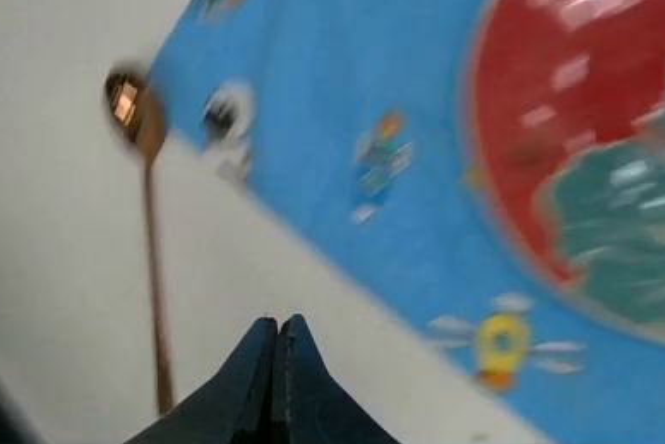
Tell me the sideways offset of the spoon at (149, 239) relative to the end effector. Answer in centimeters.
left 8.6 cm

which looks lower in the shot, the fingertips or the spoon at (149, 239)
the fingertips

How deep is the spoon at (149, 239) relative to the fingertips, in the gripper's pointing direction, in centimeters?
18.0 cm

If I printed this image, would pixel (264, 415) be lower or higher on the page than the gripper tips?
lower

